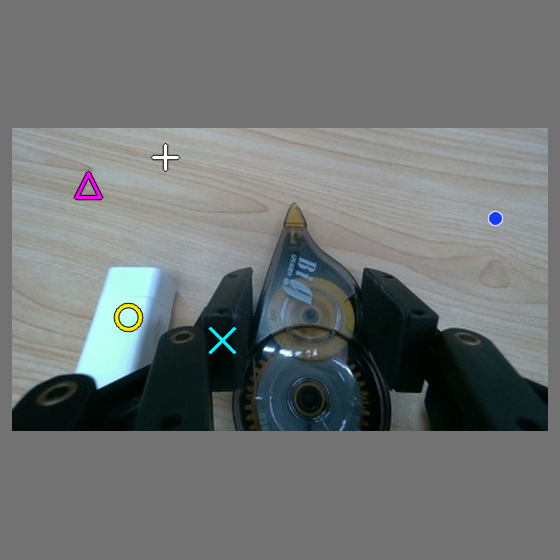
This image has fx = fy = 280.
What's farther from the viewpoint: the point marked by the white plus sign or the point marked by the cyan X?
The point marked by the white plus sign
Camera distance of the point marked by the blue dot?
13.0 cm
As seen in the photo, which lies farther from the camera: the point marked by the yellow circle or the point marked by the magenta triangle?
The point marked by the magenta triangle
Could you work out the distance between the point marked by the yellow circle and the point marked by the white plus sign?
10.0 cm
